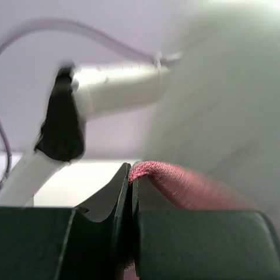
Would you say the surface at (117, 45) is behind the surface at (140, 119), depth-wise, from the camera's view? Format: JSON
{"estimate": false}
quick q: the surface at (138, 199) farther from cam than the surface at (102, 112)? Format: JSON
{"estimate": false}
Out of the surface at (151, 30) and the surface at (123, 187), which is closer in? Format: JSON
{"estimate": "surface at (123, 187)"}
Depth to the surface at (35, 171), please. (Unit: centimeters) No need to be exact. Format: JSON
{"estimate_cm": 39}
